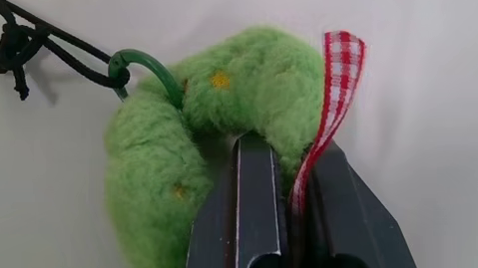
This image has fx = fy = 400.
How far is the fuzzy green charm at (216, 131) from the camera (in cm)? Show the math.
Physical size ≈ 5.9 cm
Opposite edges: (117, 230), (305, 44)
Size in the image = √((305 - 117)² + (230 - 44)²) = 264 px
Distance = focal length × physical size / size in the image = 400 × 5.9 / 264 = 8.9 cm
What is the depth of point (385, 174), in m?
0.105
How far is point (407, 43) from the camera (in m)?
0.119
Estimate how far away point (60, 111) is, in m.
0.113
